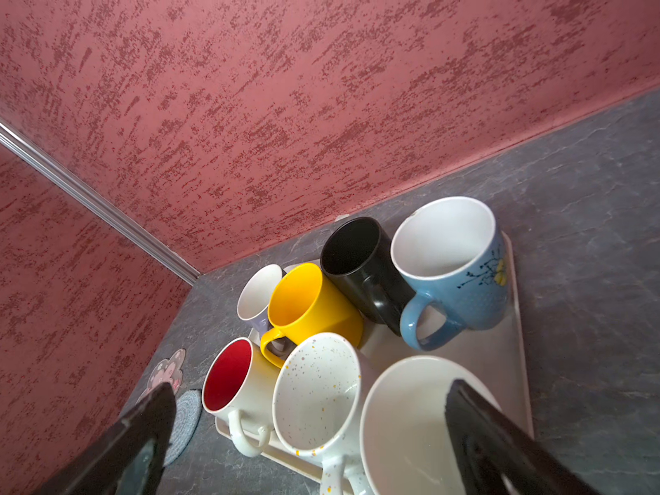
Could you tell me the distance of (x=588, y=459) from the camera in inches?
7.83

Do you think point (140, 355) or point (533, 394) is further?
point (140, 355)

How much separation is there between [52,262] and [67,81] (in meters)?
0.391

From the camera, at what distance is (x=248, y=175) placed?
0.554m

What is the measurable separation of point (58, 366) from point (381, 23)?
878mm

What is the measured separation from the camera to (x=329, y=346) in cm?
26.6

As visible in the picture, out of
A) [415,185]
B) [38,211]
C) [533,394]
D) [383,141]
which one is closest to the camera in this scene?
[533,394]

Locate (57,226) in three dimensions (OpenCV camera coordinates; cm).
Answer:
(-67.5, -4.8, 63.0)

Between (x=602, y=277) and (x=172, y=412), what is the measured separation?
326 millimetres

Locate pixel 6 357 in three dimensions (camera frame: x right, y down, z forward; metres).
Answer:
(-0.663, 0.211, 0.518)

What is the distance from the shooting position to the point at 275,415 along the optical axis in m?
0.235

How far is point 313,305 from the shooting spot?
0.286 m

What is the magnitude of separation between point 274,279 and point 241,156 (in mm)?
249

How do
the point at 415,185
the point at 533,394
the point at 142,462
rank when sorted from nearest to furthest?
the point at 142,462 < the point at 533,394 < the point at 415,185

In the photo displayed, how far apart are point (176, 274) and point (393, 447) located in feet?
2.775

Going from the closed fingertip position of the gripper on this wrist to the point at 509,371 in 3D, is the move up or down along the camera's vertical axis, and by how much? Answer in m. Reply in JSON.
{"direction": "down", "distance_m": 0.048}

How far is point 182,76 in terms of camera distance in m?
0.430

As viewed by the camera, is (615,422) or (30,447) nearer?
(615,422)

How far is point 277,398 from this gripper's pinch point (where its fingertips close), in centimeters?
17.4

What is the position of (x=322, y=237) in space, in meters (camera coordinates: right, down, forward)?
(-0.017, -0.019, 0.547)

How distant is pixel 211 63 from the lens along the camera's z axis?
0.409 metres

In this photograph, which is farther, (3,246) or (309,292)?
(3,246)

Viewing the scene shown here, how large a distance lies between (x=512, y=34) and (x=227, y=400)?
1.759 feet

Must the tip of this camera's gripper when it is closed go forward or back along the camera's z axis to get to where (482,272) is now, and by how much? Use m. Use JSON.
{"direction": "forward", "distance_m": 0.115}

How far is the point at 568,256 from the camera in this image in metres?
0.279

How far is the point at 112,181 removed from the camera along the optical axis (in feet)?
2.126

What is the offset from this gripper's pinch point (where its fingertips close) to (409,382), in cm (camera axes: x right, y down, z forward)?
(6.2, 3.7, 10.1)
